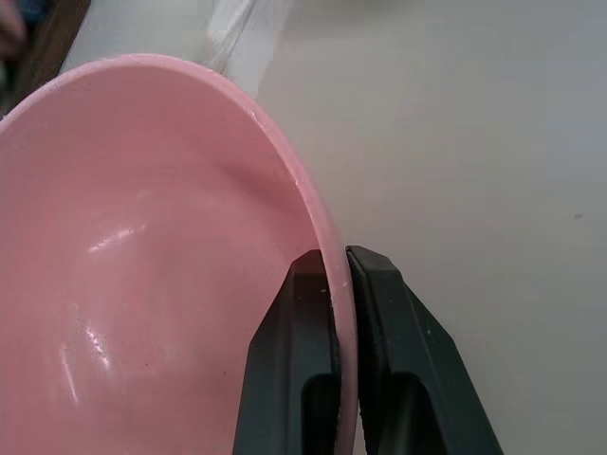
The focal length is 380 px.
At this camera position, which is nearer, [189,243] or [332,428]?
[332,428]

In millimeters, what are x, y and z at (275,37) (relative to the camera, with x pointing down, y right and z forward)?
(-107, -15, 209)

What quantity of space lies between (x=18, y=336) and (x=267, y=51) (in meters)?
0.18

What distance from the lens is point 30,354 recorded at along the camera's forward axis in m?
0.14

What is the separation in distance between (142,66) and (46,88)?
0.132 ft

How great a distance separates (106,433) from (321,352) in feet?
0.39

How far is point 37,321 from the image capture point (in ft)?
0.47

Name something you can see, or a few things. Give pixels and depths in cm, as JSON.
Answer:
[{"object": "pink bowl", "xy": [142, 283], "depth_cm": 13.9}]

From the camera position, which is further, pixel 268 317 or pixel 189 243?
pixel 189 243

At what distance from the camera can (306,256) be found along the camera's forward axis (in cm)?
7.9

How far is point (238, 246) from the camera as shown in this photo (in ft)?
0.40

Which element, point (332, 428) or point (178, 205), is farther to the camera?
point (178, 205)

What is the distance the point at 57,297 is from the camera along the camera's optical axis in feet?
0.48

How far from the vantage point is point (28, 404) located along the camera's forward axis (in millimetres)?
137

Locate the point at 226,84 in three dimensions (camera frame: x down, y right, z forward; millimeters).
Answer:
(-29, -15, 75)

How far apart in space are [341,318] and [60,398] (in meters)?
0.13

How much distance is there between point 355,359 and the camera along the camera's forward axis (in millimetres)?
66

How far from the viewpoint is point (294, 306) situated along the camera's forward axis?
0.07m
